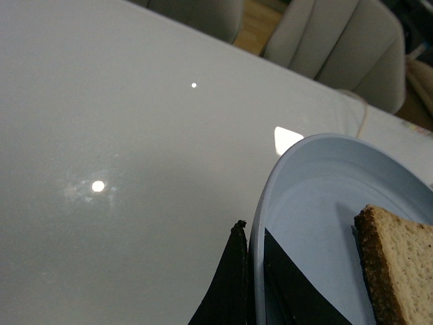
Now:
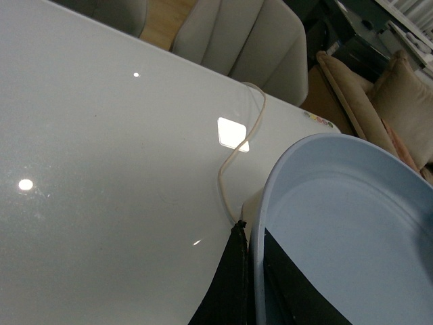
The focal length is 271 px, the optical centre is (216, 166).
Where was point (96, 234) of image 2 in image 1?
[219, 245]
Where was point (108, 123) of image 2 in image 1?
[217, 130]
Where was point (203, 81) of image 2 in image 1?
[298, 88]
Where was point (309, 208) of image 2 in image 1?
moved
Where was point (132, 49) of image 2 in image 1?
[230, 57]
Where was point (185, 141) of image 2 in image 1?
hidden
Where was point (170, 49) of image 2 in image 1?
[260, 56]
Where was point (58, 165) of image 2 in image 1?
[179, 172]
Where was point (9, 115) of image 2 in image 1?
[134, 121]
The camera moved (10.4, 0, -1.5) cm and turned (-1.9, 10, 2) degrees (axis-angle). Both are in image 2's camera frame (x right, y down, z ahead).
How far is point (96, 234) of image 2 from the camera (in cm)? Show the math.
Match in image 1: (219, 245)
Lens distortion: small
Corrected for the turn = (219, 245) rotated by (1.9, -10, -2) degrees = (174, 237)
Parallax in x = 174 - 96 = 78 px
Pixels from centre = 174 - 216 = -42 px
Depth = (focal length × move right - pixels from centre × move ahead) / parallax = (271 × 10.4 - (-42) × (-1.5)) / 78 = (2818.4 - 63) / 78 = 2755.4 / 78 = 35.3 cm
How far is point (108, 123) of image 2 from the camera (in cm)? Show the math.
Match in image 1: (217, 130)
Lens distortion: small
Corrected for the turn = (217, 130) rotated by (1.9, -10, -2) degrees = (168, 121)
Parallax in x = 168 - 108 = 60 px
Pixels from centre = 168 - 216 = -48 px
Depth = (focal length × move right - pixels from centre × move ahead) / parallax = (271 × 10.4 - (-48) × (-1.5)) / 60 = (2818.4 - 72) / 60 = 2746.4 / 60 = 45.8 cm
